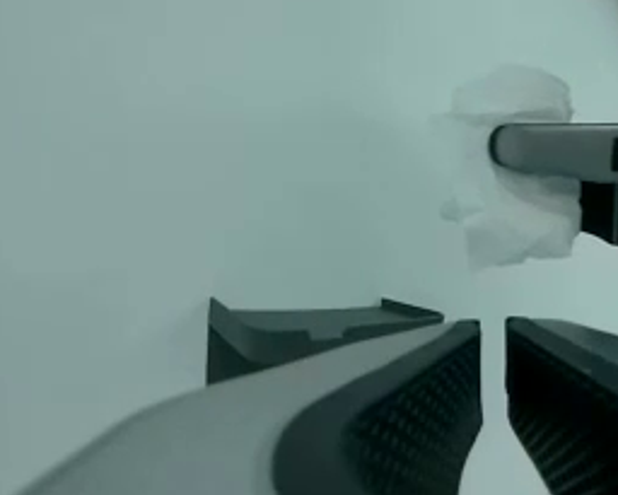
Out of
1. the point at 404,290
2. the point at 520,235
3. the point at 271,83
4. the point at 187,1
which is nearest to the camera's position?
the point at 520,235

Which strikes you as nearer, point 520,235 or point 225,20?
point 520,235

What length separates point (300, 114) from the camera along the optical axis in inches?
13.29

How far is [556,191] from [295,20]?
0.952 ft

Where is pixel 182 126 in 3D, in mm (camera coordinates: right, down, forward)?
(-101, -87, 290)

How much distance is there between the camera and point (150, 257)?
29.0 centimetres

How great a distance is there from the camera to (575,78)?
693 mm

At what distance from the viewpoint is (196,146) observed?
29.8 cm

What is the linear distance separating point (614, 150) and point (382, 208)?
273mm

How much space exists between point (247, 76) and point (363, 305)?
0.24 metres

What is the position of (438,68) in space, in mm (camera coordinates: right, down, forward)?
(158, -236, 426)

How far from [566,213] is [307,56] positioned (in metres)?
0.28

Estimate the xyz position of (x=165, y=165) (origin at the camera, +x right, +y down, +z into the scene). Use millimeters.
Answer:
(-109, -56, 288)

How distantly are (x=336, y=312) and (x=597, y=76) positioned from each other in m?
1.11

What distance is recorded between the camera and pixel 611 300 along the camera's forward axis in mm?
840

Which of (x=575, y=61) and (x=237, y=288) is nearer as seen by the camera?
(x=237, y=288)

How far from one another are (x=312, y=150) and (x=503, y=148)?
0.695ft

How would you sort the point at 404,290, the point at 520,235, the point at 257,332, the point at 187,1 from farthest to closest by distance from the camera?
the point at 404,290
the point at 187,1
the point at 257,332
the point at 520,235

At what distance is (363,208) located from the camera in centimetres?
38.2

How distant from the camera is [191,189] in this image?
0.30 m

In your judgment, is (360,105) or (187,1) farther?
(360,105)

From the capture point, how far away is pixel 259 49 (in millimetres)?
310

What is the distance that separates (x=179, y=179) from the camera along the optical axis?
0.29m
